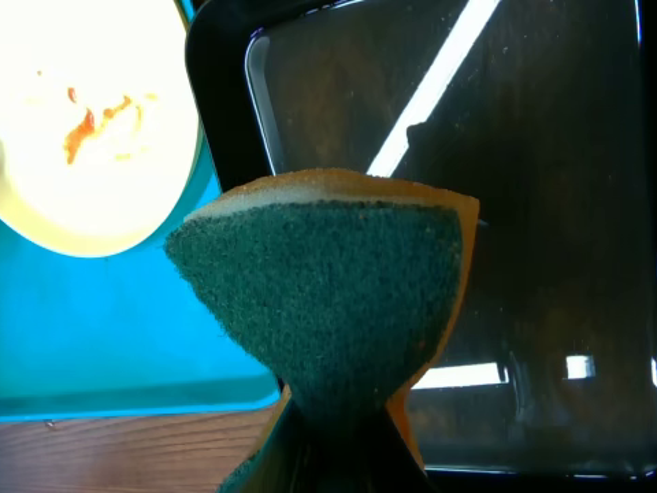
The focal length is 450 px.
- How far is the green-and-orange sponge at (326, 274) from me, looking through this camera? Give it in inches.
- The green-and-orange sponge at (326, 274) sits about 2.8 inches away.
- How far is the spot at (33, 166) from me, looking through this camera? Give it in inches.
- The spot at (33, 166) sits about 11.1 inches away.
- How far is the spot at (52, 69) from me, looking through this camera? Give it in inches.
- The spot at (52, 69) sits about 10.1 inches away.
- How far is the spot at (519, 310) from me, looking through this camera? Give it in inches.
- The spot at (519, 310) sits about 8.5 inches away.
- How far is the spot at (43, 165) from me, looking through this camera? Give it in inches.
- The spot at (43, 165) sits about 11.0 inches away.
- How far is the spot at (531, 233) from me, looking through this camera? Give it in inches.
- The spot at (531, 233) sits about 8.0 inches away.
